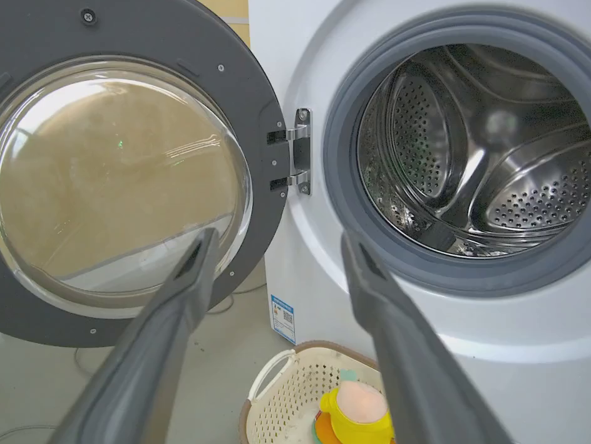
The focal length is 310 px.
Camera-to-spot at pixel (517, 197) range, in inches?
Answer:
Approx. 25.9 inches.
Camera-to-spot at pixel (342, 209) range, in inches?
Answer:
Approx. 19.5 inches.
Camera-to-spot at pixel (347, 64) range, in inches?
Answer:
Approx. 15.9 inches.
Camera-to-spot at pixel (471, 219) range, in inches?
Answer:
Approx. 28.8 inches.
